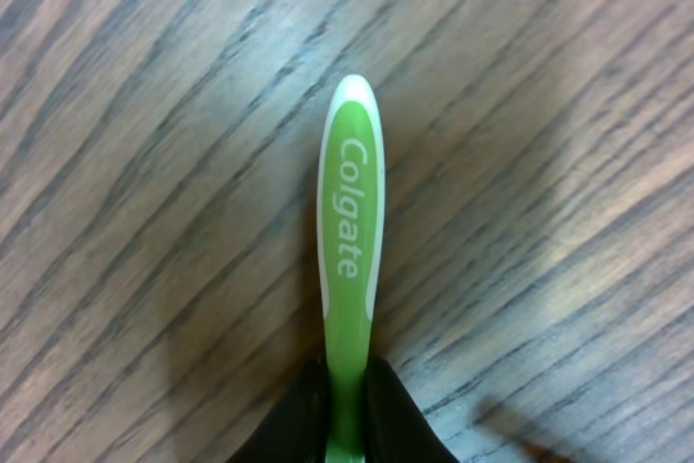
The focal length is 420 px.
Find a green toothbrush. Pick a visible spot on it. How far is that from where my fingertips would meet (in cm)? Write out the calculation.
Where the fingertips would meet: pixel (338, 382), depth ≈ 9.5 cm
Green toothbrush: pixel (352, 167), depth ≈ 8.0 cm
Ahead = object depth − fingertip depth = 8.0 − 9.5 = -1.5 cm
Right of the fingertips ≈ 0.3 cm
Down from the fingertips ≈ -4.7 cm
Straight-line distance = √(ahead² + right² + down²) = √((-1.5)² + 0.3² + (-4.7)²) = 4.9 cm
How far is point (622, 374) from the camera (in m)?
0.10
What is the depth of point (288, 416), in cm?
6.6
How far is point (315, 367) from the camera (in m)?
0.09
